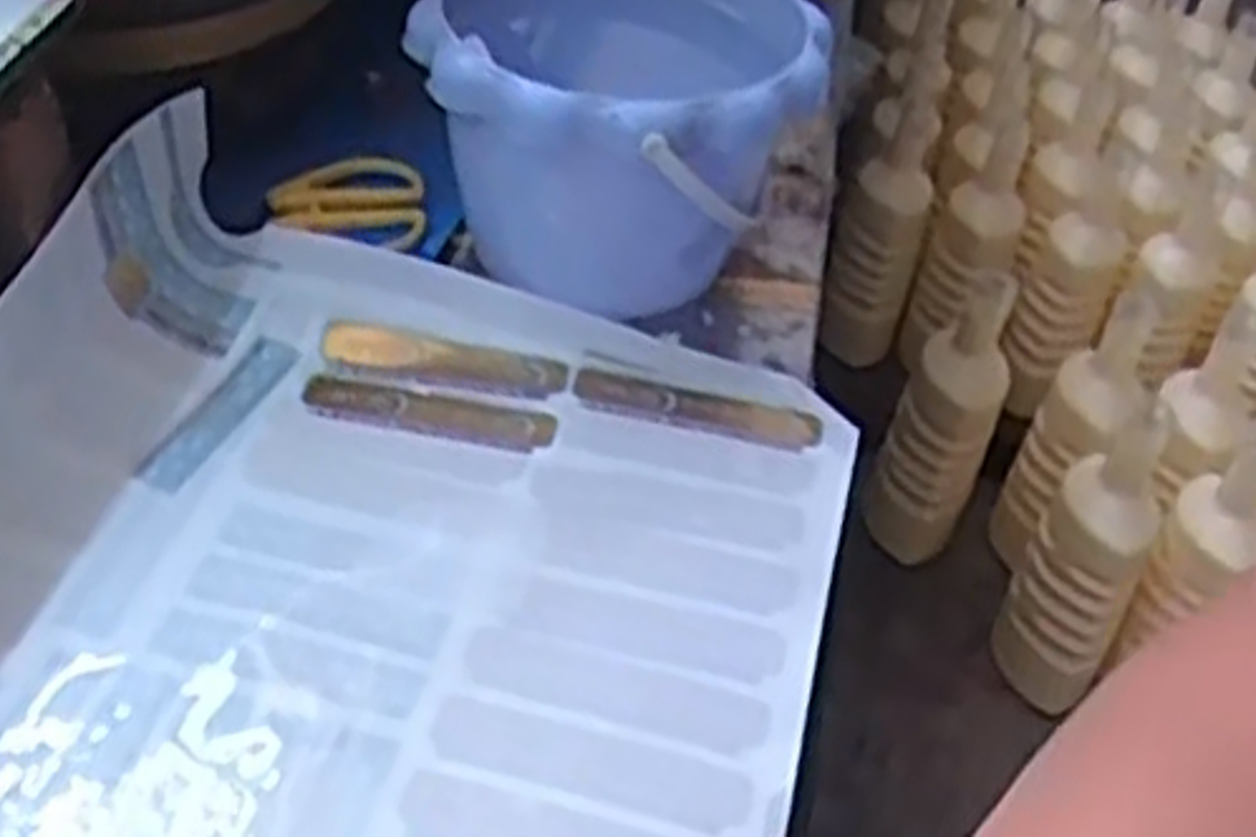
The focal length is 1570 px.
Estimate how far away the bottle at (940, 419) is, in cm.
127.7
